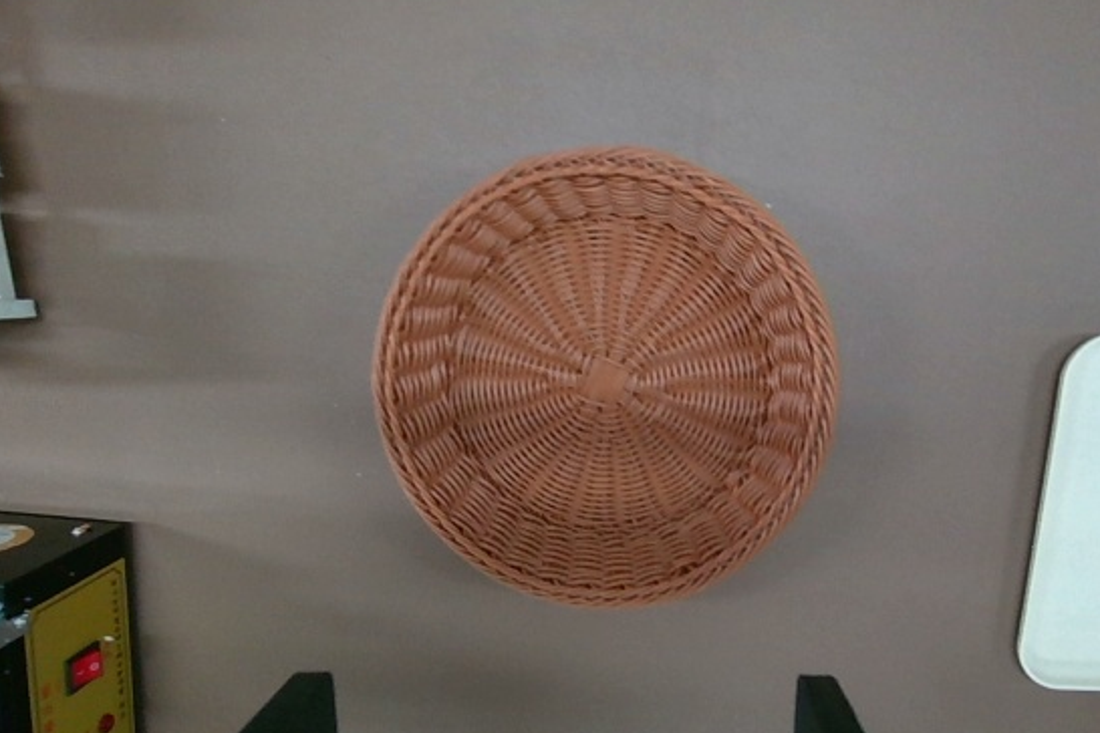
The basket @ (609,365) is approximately 11.5 in in width.
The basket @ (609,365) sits 21.1 in from the camera.
